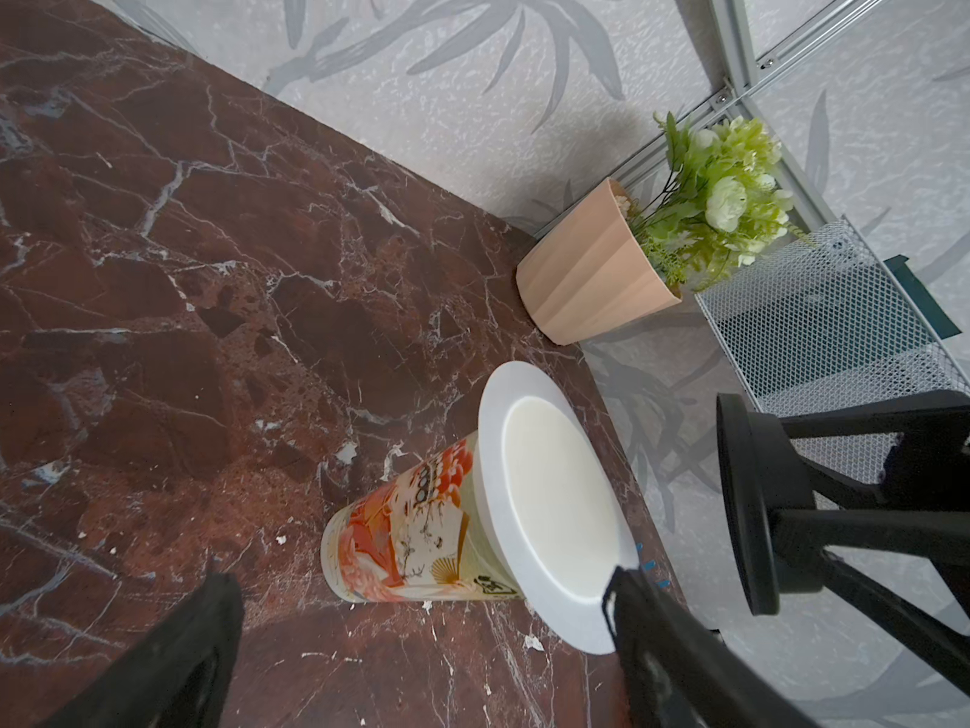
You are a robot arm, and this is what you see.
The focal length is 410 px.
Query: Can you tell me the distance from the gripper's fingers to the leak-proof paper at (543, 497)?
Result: I estimate 9.4 centimetres.
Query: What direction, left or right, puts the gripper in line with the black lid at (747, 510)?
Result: Pretty sure it's right.
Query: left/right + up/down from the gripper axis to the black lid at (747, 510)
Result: It's 13.2 centimetres right and 3.8 centimetres down.
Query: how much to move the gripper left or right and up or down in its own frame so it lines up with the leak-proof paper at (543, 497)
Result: Shift 5.1 centimetres right and 3.9 centimetres down.
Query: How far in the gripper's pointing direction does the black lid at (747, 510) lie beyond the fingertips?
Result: 6.1 centimetres along the approach axis.
